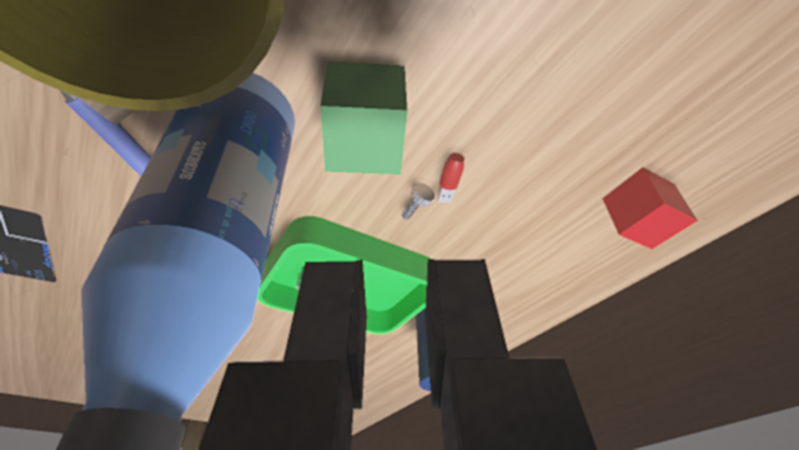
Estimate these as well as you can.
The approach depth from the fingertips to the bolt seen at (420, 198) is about twelve centimetres.
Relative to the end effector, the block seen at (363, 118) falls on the left.
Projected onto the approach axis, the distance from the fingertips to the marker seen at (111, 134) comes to twelve centimetres.
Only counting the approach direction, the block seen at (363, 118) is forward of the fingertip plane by nine centimetres.
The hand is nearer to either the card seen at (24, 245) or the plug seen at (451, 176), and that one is the plug.
